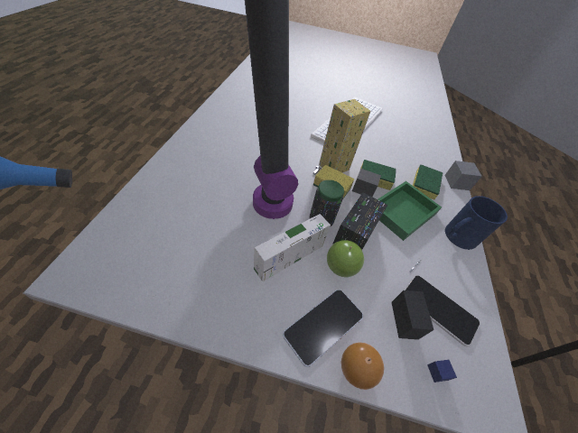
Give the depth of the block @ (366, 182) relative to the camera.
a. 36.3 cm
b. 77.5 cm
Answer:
b
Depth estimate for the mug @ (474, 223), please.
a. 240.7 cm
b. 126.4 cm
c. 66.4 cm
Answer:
c
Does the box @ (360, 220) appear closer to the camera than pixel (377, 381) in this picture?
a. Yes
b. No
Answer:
b
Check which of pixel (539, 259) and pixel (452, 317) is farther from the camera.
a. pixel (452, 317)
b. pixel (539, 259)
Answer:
b
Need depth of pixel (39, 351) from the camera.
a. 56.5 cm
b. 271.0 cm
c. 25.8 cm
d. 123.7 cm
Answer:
d
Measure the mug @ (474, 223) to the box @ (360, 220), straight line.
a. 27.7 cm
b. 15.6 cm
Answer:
a
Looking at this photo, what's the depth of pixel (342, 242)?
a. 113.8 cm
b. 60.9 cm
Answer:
b
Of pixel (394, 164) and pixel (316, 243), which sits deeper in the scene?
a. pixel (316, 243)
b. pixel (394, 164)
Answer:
b
